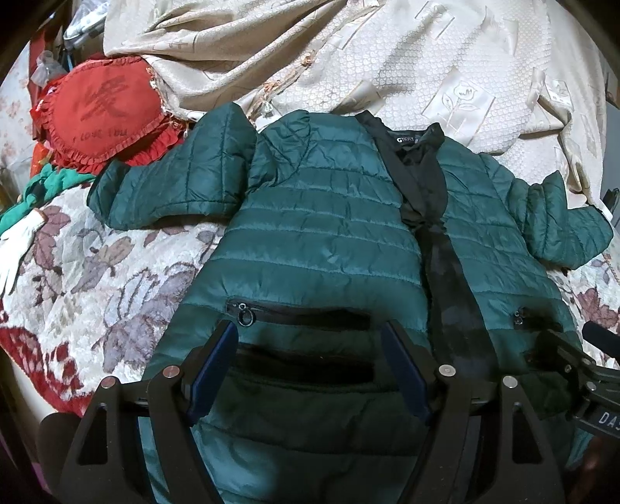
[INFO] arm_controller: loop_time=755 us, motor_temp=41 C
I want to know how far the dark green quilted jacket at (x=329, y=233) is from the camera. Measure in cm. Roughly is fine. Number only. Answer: 24
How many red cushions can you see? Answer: There is one red cushion.
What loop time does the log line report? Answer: 755 us
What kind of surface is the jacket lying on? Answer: A bed or couch with a floral cover.
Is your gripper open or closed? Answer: It's open.
